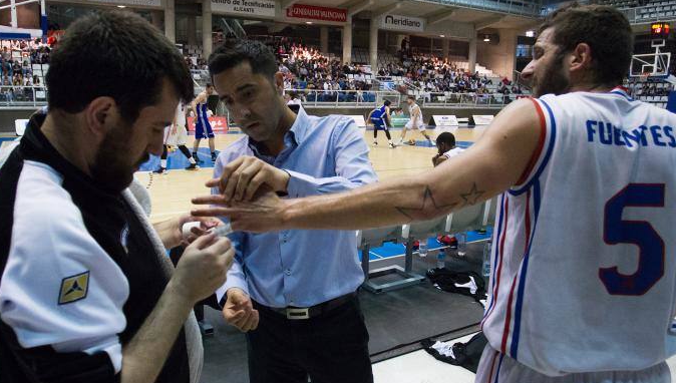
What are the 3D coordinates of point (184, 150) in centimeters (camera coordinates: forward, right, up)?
(1106, -358, 94)

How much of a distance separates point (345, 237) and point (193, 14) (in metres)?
27.7

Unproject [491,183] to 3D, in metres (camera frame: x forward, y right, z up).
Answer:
(1.22, 0.39, 0.02)

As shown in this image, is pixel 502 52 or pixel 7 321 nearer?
pixel 7 321

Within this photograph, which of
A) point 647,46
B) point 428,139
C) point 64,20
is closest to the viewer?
point 428,139

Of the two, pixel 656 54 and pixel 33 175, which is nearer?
pixel 33 175

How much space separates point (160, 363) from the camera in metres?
1.10

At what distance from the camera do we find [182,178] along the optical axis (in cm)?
1003

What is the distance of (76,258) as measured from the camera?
0.94 meters

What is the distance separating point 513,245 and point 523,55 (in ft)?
146

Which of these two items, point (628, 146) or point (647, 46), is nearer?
point (628, 146)

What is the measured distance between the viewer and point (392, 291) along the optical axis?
5116mm

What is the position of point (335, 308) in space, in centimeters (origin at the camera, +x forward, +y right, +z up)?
(215, -1, -52)

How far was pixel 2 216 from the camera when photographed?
3.21 feet

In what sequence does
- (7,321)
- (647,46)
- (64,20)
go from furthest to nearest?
(647,46) > (64,20) > (7,321)

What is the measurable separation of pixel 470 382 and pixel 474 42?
115ft

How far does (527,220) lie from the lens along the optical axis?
1321 mm

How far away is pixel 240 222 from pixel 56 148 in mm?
476

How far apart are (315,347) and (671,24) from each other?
112 feet

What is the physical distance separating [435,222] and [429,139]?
1380cm

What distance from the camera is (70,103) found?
42.5 inches

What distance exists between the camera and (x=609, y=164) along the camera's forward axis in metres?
1.25

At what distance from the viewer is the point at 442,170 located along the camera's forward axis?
4.04ft
